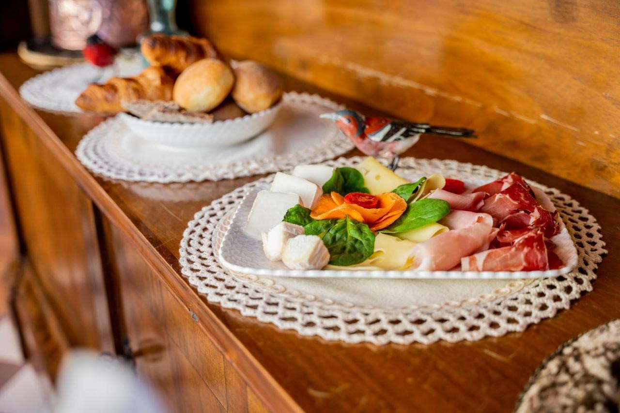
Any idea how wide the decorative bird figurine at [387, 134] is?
Looks like 5.1 centimeters.
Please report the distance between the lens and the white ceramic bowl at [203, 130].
Close to 104.5 centimeters.
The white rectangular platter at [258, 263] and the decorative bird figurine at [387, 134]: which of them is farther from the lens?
The decorative bird figurine, it's more distant.
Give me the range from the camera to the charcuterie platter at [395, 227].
Somewhere near 79.7 centimeters.
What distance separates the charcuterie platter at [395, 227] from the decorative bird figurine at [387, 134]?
I get 13.9 centimeters.
